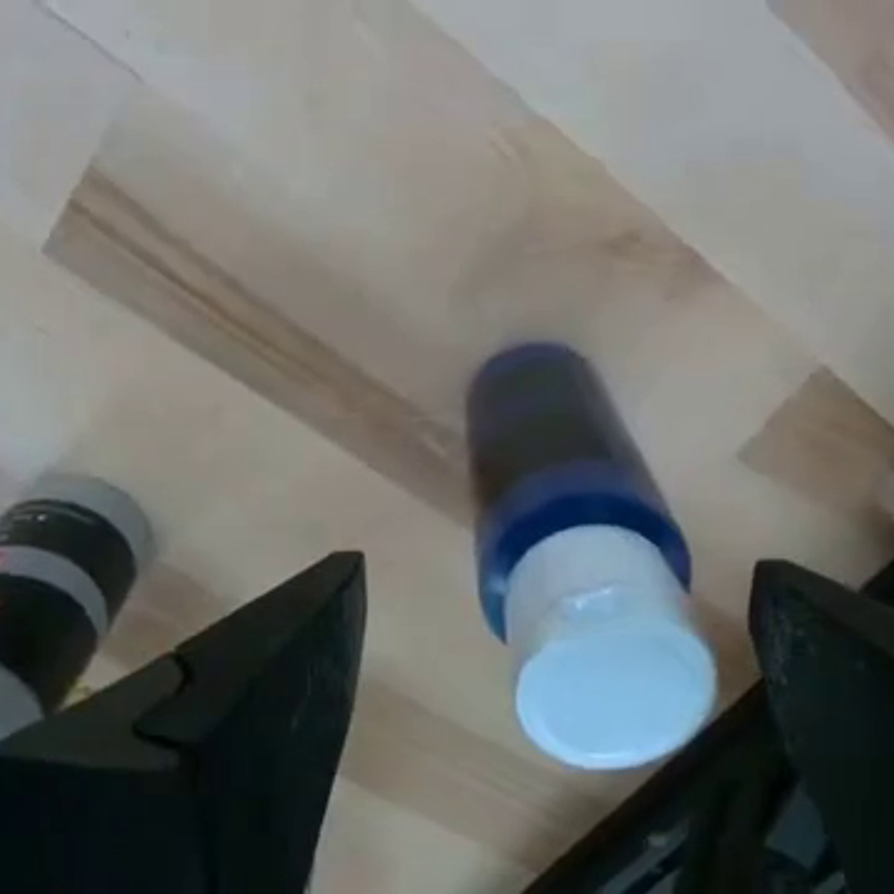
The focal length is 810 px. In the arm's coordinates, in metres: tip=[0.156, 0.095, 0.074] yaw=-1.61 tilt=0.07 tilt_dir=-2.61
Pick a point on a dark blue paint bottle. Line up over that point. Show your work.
Dark blue paint bottle: at (582, 557)
Spot straight below the gripper: (570, 591)
Gap right in the picture ≈ 0.002 m
Gap up in the picture ≈ 0.004 m
Picture right, in the arm's axes = (cos(yaw), sin(yaw)) = (cos(-1.61), sin(-1.61)) = (-0.039, -0.999)
Picture up, in the arm's axes = (-sin(yaw), cos(yaw)) = (0.999, -0.039)
Move = gap right * picture right + gap up * picture up = 0.002 * (-0.039, -0.999) + 0.004 * (0.999, -0.039) = (0.004, -0.002) m
New position = tip + move = (0.156, 0.095) + (0.004, -0.002) = (0.160, 0.093) m
Distance to move = sqrt(0.004^2 + (-0.002)^2) = 0.004 m
Lined up before the move (within 0.02 m)? 0.004 < 0.02, so yes
